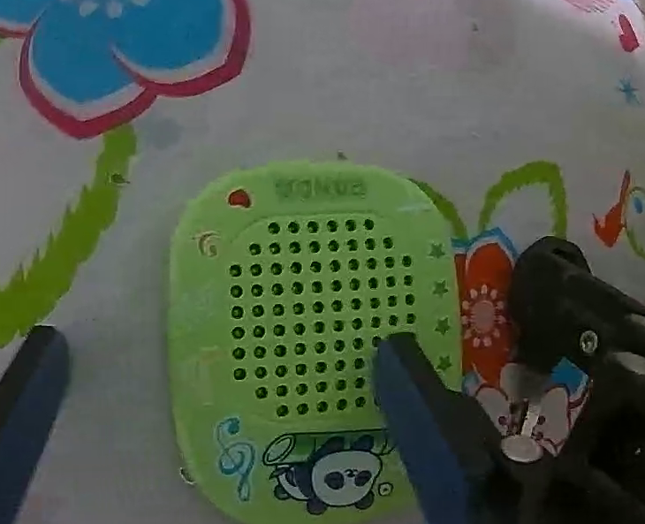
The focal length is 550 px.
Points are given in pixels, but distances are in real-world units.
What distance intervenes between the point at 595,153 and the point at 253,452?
0.145m

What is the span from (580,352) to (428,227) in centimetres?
5.0

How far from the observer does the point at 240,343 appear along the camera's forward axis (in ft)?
0.395

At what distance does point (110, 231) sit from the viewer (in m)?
0.122

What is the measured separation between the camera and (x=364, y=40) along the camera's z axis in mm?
147

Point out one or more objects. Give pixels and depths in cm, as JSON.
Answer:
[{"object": "desk", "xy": [433, 37], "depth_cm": 15.4}, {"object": "green speaker", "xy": [314, 336], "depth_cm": 12.5}]

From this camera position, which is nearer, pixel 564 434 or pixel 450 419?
pixel 450 419

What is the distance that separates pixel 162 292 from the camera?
0.410 feet

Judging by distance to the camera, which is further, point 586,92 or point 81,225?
point 586,92

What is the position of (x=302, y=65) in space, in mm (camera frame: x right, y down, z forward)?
(-4, -53, 141)

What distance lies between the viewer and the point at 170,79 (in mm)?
130

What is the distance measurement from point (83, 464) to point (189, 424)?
2.9 centimetres

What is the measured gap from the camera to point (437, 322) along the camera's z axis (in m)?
0.135

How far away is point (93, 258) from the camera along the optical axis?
0.121 meters

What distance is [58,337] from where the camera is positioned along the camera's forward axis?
0.108 meters

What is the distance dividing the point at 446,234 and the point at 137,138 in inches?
3.23

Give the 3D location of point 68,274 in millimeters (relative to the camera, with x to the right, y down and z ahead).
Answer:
(-60, 4, 119)

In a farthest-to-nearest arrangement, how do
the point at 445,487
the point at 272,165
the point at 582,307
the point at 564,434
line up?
the point at 564,434, the point at 272,165, the point at 582,307, the point at 445,487
